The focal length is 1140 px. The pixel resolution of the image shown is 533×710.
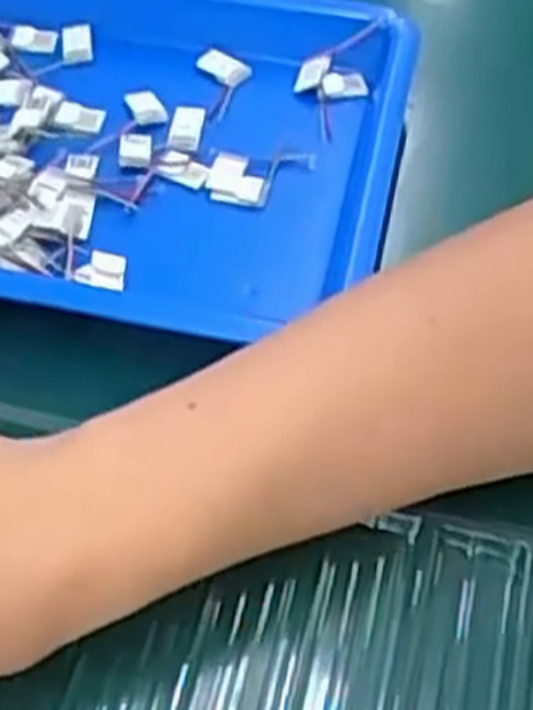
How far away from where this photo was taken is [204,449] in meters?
0.295

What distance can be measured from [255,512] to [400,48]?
217 millimetres

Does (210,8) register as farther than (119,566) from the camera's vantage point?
Yes

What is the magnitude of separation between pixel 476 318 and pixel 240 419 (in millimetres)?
69

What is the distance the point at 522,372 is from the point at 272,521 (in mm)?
78

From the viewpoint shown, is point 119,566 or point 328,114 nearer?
point 119,566

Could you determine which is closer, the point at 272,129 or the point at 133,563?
the point at 133,563

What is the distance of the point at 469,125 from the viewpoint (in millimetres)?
491

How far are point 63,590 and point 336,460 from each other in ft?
0.261

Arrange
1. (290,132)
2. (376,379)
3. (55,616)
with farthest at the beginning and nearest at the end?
(290,132), (376,379), (55,616)

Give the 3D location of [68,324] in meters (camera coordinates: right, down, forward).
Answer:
(-0.063, -0.010, 0.359)

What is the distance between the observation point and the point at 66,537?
0.903 feet

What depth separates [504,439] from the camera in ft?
1.057

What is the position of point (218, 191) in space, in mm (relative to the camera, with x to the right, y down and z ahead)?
(-17, -59, 411)

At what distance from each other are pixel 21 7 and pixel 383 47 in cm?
15.2

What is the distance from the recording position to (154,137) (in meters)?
0.427

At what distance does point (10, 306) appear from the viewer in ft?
1.182

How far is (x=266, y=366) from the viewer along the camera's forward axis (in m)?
0.308

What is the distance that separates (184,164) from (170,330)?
90 mm

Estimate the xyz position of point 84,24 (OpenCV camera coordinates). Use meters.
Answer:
(-0.075, -0.136, 0.460)

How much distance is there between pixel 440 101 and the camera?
19.10 inches

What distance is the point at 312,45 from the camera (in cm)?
44.9

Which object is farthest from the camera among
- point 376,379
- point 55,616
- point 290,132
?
point 290,132
